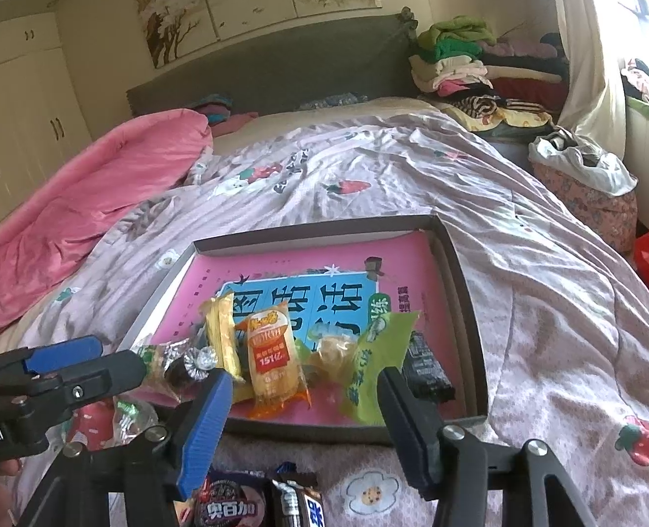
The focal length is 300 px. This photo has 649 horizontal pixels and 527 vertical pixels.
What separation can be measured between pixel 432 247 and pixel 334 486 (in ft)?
0.767

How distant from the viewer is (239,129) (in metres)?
1.588

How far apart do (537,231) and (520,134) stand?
51.52 inches

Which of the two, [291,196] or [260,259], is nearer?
[260,259]

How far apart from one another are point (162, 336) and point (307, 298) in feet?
0.517

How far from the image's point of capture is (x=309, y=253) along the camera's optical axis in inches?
13.39

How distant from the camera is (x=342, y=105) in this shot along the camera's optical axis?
1595 millimetres

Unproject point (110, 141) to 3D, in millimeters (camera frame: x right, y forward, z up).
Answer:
(-653, 717, 406)

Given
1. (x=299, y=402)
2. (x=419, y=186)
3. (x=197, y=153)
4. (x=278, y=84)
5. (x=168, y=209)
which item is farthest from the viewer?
(x=278, y=84)

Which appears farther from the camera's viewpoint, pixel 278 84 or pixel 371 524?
pixel 278 84

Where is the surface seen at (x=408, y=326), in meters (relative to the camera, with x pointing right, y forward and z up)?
(0.050, 0.173, -0.036)

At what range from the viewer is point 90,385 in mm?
89

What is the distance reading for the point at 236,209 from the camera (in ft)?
1.595

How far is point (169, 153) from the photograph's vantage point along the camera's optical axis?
2.648ft

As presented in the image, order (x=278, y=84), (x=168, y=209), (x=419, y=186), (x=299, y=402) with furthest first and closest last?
(x=278, y=84), (x=168, y=209), (x=419, y=186), (x=299, y=402)

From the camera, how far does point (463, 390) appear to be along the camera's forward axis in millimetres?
172

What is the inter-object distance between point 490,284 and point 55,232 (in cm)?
82.7

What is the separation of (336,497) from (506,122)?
161.6 cm

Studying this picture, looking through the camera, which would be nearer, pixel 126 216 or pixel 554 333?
pixel 554 333

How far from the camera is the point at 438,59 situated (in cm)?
126.3

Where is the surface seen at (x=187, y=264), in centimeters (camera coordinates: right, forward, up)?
(-17.1, 35.3, 0.1)

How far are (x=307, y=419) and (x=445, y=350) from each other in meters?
0.111

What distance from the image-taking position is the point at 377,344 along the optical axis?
0.178 metres
